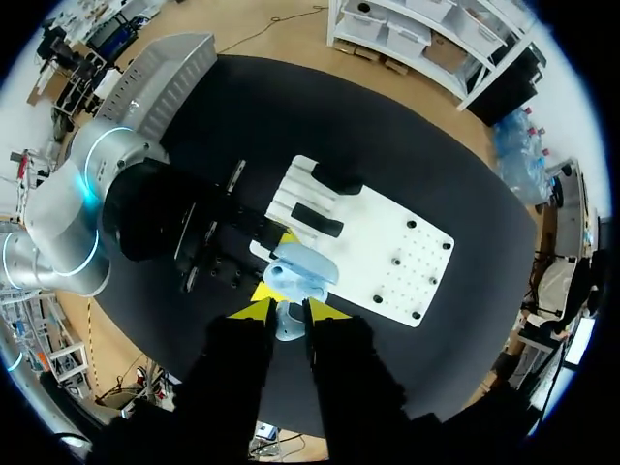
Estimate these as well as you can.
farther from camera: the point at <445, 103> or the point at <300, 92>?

the point at <445, 103>

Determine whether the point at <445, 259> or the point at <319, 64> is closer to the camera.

the point at <445, 259>

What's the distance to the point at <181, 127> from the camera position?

30.3 centimeters

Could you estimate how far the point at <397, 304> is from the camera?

26.7 centimeters

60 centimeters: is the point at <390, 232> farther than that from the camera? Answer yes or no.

no

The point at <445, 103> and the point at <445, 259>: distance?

154.0 centimeters

